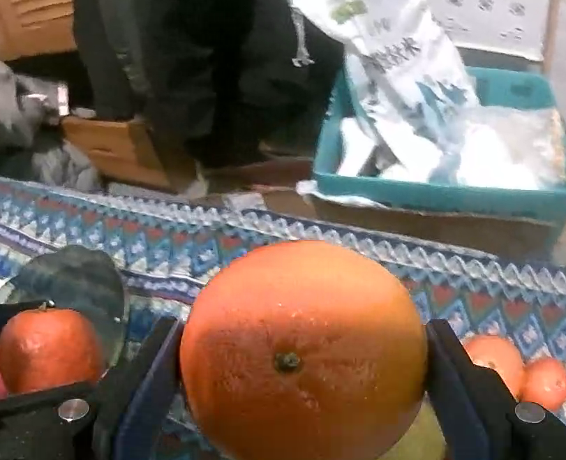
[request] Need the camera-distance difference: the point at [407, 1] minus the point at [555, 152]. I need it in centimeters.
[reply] 10.4
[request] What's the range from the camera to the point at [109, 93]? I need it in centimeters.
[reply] 72.6
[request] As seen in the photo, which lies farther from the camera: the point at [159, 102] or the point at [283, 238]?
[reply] point at [159, 102]
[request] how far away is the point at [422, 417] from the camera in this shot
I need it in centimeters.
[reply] 27.3
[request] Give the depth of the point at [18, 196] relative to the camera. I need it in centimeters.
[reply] 57.7
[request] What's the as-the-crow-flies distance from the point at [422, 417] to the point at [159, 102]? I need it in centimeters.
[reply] 57.9
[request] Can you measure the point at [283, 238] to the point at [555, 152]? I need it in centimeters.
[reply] 33.4
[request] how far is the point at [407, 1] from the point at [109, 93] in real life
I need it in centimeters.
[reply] 53.9
